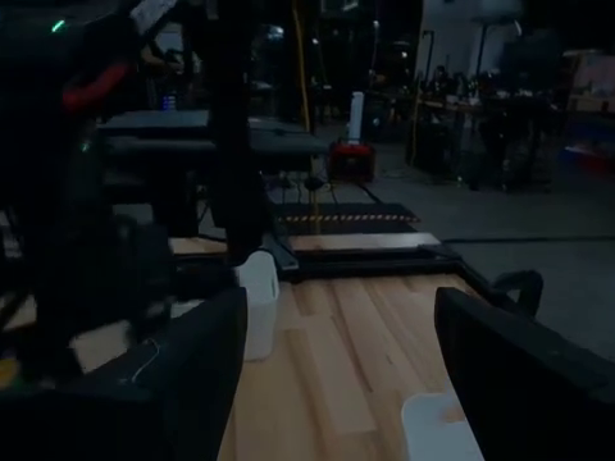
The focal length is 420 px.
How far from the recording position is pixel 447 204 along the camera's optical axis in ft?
12.534

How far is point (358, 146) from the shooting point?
4.287m

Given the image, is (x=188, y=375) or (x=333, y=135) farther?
(x=333, y=135)

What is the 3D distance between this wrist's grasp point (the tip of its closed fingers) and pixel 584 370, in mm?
56

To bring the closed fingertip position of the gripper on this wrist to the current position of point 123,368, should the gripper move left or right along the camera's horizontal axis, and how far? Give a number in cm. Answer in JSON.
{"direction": "left", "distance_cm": 3.8}

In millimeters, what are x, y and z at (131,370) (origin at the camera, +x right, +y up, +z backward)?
(-27, -21, -63)

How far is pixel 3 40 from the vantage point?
246 millimetres

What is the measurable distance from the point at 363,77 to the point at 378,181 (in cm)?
139.0

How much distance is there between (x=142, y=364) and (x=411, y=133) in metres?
5.075

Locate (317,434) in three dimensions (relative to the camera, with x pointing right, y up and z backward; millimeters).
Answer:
(9, -192, -389)

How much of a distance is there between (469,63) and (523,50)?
0.635 meters

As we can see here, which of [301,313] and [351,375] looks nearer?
[351,375]

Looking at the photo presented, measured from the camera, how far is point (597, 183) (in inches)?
191.05

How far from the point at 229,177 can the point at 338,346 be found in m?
0.268

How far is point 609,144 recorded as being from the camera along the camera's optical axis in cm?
485.6

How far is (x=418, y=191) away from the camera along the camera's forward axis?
4.176 metres

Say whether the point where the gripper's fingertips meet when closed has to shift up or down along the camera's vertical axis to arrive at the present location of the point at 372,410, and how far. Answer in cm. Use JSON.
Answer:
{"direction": "down", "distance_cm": 16.4}

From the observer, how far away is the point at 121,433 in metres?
0.048

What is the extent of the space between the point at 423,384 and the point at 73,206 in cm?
38.9

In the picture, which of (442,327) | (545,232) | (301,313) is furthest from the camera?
(545,232)

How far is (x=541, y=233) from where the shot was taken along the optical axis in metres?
3.251

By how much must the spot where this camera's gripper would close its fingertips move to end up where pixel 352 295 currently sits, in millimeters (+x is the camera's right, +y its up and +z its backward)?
(59, -79, -525)

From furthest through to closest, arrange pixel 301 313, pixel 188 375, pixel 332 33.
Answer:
pixel 332 33, pixel 301 313, pixel 188 375

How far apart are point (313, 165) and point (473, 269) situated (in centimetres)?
47.3

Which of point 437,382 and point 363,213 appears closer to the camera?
point 437,382

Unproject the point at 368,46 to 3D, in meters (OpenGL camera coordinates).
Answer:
(0.705, 2.132, -4.830)

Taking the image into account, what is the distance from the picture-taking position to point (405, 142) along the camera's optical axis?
201.25 inches
